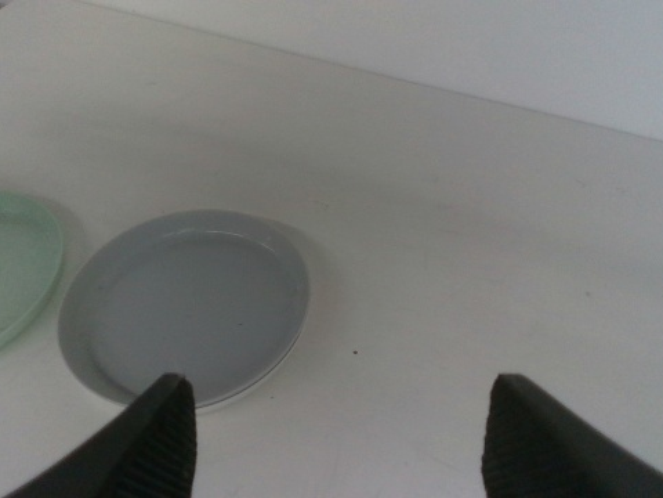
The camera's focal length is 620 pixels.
point column 97, row 313 depth value (centimetres): 47
extra camera distance point column 457, row 436 compared to point column 567, row 422 (centimetres): 32
point column 282, row 356 depth estimate (centimetres): 44
